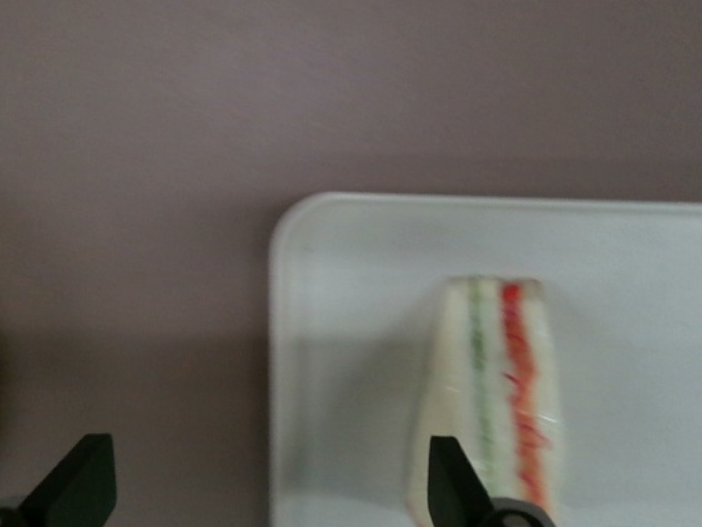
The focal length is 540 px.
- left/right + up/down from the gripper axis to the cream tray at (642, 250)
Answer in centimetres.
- The gripper should go 19 centimetres right and 4 centimetres up.
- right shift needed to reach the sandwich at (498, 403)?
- Yes.
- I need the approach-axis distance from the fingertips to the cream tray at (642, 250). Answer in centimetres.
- 13 centimetres.
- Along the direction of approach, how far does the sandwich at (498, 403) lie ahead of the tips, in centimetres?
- About 9 centimetres.
